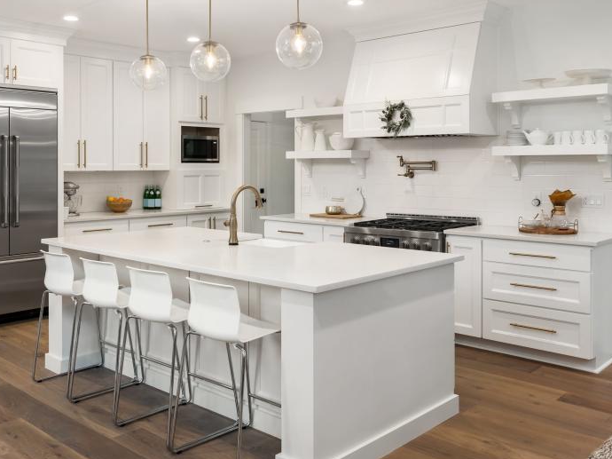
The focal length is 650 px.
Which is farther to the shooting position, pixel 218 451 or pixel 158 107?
pixel 158 107

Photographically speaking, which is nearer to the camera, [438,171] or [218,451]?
[218,451]

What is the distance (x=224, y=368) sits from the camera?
359 centimetres

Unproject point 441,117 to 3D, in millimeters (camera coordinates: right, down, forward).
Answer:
(1049, -872, 5142)

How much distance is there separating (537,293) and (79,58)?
182 inches

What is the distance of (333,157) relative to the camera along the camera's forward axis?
6.12 m

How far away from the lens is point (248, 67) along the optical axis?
281 inches

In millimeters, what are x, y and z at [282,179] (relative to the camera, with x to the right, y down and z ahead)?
(-286, -599, 7826)

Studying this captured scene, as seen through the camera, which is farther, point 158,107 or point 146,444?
point 158,107

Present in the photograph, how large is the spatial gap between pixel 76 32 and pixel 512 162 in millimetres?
3996

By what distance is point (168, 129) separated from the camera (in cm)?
693

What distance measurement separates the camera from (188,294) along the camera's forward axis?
387 centimetres

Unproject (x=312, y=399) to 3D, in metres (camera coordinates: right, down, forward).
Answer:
(0.03, 0.72, 2.79)

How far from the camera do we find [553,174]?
201 inches

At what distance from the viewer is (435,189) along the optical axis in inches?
226

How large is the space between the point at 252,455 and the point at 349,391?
59cm

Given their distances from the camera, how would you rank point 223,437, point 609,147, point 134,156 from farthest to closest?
point 134,156 > point 609,147 > point 223,437

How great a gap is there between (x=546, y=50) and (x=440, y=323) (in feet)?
8.77

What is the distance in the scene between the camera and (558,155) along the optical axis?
503 centimetres

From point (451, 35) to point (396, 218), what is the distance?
161 centimetres

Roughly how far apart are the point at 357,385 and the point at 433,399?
0.71 meters

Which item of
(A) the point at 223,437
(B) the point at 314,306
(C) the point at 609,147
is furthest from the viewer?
(C) the point at 609,147

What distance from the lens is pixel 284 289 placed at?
2.88m
